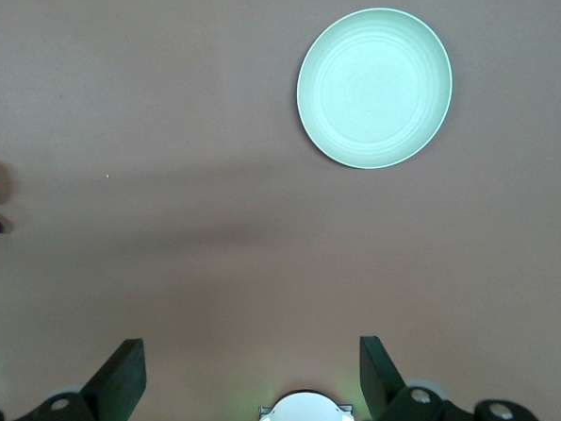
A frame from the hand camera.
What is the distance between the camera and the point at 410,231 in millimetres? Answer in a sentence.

From the lens, the point at 410,231 is about 612 millimetres away.

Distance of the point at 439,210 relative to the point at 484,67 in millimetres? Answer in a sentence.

The segment joining the point at 484,67 and the point at 439,210 has a length of 225 millimetres.

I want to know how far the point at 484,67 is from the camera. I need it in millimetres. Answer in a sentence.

The camera sees the point at 484,67 at a depth of 538 millimetres.

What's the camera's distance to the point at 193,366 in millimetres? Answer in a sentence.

The estimated depth of the point at 193,366 from the camera is 706 millimetres.

